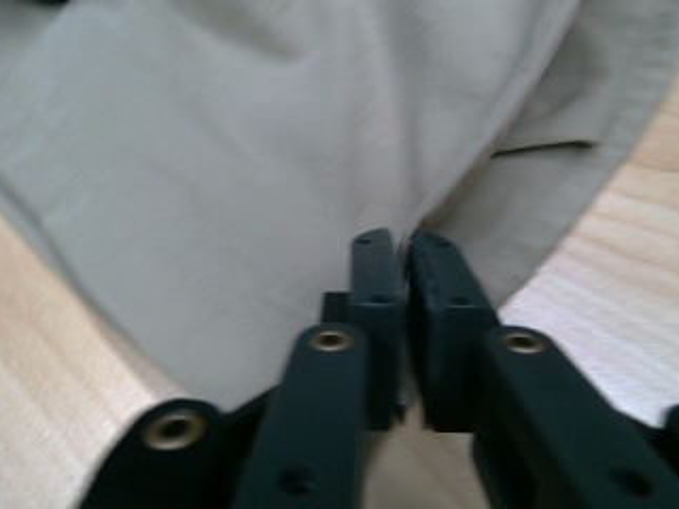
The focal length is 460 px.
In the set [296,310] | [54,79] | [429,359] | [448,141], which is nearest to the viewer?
[429,359]

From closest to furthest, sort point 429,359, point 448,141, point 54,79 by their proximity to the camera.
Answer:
point 429,359
point 448,141
point 54,79

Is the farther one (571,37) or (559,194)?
(571,37)

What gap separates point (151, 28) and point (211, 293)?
12.0 centimetres

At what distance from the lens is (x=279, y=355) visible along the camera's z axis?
0.097 metres

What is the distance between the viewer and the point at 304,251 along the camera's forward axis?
110 mm

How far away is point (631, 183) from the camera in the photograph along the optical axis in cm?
12.7

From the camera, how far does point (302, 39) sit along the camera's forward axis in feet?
0.514

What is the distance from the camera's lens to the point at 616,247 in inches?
4.68

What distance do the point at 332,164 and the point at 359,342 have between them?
6.6cm

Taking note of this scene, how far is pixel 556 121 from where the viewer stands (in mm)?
124

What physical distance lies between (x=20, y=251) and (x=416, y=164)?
117 millimetres

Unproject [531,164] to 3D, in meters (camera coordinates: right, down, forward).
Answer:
(0.051, -0.024, 0.119)

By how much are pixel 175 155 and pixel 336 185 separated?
0.052 metres

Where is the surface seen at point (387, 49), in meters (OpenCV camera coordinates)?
(0.015, -0.064, 0.143)

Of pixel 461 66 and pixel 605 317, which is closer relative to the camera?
pixel 605 317

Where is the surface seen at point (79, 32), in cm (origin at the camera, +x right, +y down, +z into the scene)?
(-9.7, -8.3, 17.7)

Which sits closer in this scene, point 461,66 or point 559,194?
point 559,194

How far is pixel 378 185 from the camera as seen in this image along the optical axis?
0.382 ft

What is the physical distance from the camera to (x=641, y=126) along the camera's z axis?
0.445 ft

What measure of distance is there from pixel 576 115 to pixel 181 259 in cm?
11.2

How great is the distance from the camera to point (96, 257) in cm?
12.1

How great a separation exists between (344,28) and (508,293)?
0.345 feet
